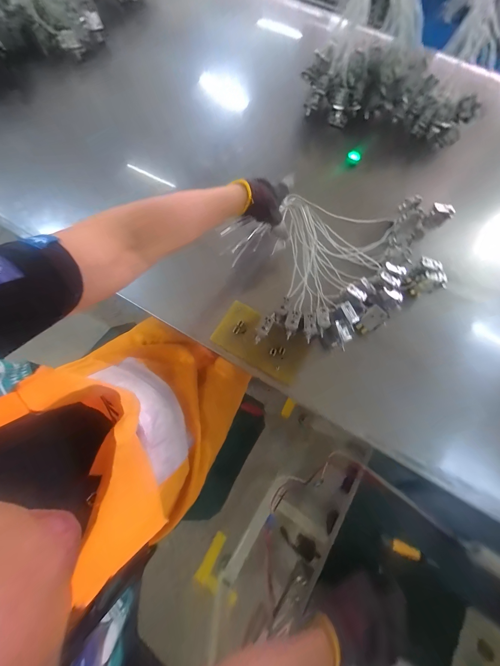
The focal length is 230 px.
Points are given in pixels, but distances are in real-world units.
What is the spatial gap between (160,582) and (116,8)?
222.5 centimetres

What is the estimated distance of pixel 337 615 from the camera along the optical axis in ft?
1.065

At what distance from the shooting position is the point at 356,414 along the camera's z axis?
2.121 ft

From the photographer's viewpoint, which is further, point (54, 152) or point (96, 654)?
point (54, 152)

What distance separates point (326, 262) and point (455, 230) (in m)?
0.490

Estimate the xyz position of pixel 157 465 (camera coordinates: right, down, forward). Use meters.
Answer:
(-0.146, 0.209, 0.371)

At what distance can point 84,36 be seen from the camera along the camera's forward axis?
72.3 cm

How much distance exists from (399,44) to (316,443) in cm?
129.4

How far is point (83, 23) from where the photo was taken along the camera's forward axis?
71.1 cm

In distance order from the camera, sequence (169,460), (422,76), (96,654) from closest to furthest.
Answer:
(96,654)
(169,460)
(422,76)

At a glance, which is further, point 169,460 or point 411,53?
point 411,53

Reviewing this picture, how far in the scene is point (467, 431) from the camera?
503 millimetres

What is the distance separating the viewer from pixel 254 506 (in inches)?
41.86

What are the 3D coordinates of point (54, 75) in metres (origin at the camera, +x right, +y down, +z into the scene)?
(-0.643, -0.849, 0.772)

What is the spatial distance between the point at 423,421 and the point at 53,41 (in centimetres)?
146.7

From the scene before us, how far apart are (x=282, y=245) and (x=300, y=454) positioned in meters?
0.972

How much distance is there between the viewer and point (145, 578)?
1.032 metres

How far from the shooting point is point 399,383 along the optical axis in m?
0.643

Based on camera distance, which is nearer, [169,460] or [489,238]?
[169,460]

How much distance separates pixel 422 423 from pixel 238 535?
3.100 ft

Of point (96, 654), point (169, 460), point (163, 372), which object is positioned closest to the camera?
point (96, 654)

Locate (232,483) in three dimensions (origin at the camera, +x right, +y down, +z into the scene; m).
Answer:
(-0.086, 0.738, 1.152)

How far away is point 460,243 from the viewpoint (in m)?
0.682
